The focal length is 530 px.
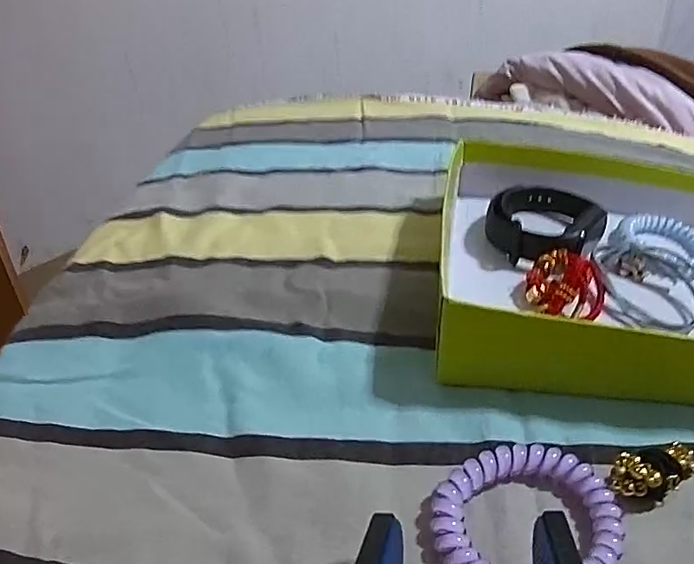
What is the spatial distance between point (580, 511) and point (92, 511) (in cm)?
14.5

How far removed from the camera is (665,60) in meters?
0.629

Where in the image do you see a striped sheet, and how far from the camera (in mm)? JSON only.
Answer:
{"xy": [197, 349], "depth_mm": 192}

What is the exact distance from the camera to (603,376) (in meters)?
0.154

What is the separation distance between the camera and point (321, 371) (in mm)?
180

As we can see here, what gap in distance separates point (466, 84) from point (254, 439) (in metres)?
1.408

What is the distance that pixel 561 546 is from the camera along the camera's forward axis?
0.283 ft

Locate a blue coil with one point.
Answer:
(658, 246)

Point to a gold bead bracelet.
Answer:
[652, 475]

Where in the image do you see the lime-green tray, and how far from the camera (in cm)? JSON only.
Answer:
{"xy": [690, 374], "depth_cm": 14.5}

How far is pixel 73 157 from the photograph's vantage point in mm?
1085

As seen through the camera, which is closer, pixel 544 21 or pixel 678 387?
pixel 678 387

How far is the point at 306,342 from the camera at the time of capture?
19.2 cm

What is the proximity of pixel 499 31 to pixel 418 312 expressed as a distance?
1.377 meters

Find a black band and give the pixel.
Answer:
[542, 221]

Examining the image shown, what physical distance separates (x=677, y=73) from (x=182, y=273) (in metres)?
0.687

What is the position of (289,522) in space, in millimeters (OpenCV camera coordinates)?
(-18, 64, 134)

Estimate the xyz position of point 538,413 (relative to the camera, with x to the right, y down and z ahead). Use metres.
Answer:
(0.061, 0.041, 0.158)

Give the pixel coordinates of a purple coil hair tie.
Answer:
(517,528)

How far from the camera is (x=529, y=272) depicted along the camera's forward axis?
204 millimetres

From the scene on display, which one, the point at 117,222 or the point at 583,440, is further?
the point at 117,222

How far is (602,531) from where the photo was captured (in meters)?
0.118

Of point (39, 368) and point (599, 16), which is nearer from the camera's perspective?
point (39, 368)
